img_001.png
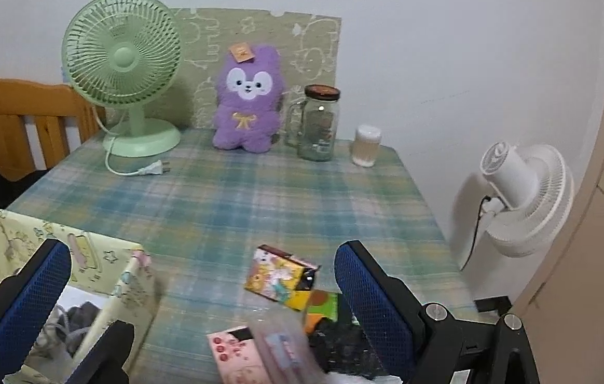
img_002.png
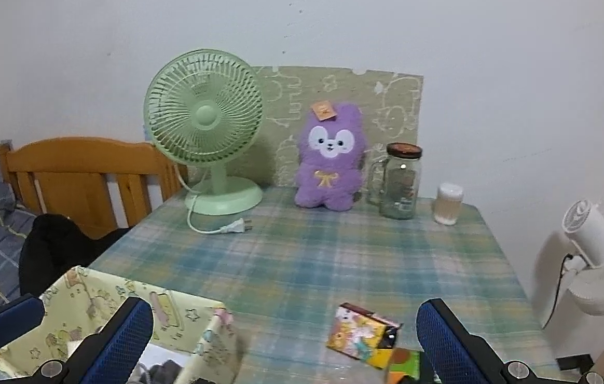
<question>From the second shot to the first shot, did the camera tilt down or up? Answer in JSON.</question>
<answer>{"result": "down"}</answer>
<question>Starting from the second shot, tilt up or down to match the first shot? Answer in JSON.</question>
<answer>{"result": "down"}</answer>
